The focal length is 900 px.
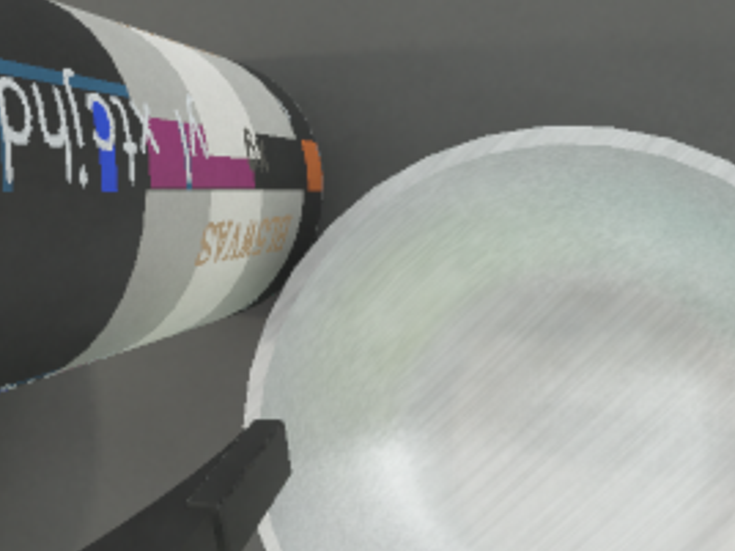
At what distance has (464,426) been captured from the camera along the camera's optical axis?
0.578 feet

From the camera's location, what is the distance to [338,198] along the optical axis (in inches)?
7.20

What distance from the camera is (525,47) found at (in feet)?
0.56

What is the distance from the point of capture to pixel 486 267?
17.0 cm

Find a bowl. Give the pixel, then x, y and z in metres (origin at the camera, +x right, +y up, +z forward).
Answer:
(577, 398), at (0.040, -0.024, 0.170)

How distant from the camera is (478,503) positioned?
0.18 metres
